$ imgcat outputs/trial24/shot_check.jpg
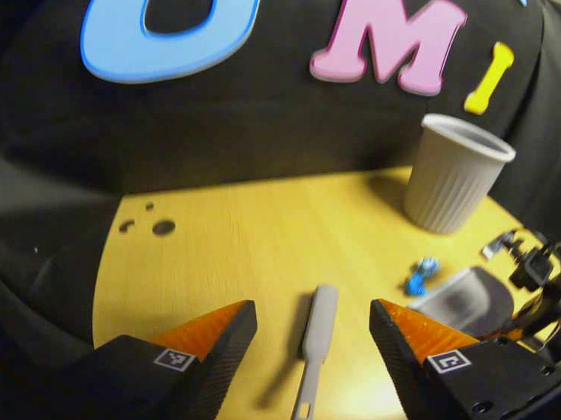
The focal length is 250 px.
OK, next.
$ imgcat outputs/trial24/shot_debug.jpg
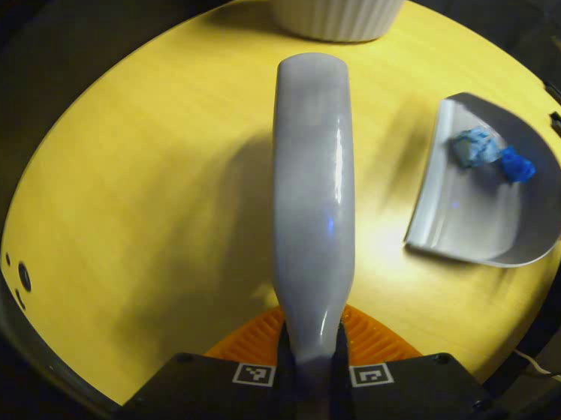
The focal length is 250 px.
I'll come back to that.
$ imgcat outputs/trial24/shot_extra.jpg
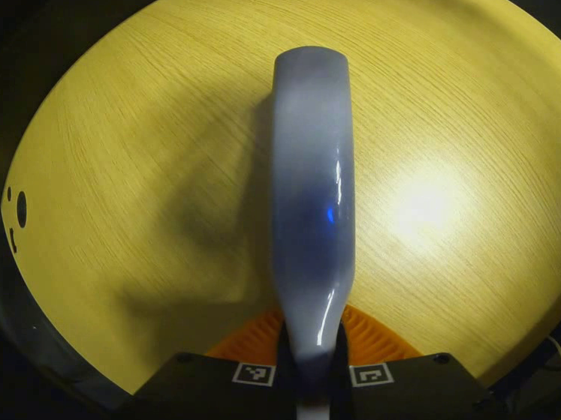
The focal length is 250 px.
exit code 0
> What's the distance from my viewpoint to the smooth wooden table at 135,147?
5.9 inches, roughly.
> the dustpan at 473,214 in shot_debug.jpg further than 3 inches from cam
Yes
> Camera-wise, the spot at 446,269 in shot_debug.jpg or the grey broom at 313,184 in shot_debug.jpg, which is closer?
The grey broom at 313,184 in shot_debug.jpg.
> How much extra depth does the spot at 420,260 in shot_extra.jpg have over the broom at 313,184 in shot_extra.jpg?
Just about 2.0 inches.
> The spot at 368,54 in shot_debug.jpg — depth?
About 7.7 inches from the camera.
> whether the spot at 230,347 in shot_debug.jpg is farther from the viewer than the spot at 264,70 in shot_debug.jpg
No
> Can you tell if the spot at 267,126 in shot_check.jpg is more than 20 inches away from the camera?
No
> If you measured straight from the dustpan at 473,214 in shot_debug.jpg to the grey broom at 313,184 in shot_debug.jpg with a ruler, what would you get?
Best guess: 6.8 inches.
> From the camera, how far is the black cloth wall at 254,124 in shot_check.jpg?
That's 15.9 inches.
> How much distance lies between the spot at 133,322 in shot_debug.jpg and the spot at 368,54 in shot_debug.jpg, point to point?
Approximately 15.2 inches.
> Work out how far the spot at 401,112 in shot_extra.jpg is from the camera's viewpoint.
Maybe 5.0 inches.
